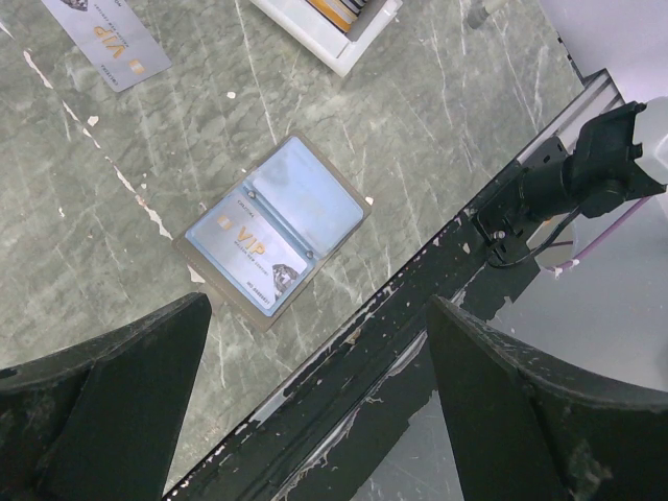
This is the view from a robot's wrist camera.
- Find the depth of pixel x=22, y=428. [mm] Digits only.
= 64
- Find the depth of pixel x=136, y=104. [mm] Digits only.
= 322
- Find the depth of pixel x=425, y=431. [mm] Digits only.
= 394
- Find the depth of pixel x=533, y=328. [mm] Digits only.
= 479
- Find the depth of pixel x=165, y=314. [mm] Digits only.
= 125
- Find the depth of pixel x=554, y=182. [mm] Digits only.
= 441
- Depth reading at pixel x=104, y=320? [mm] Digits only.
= 294
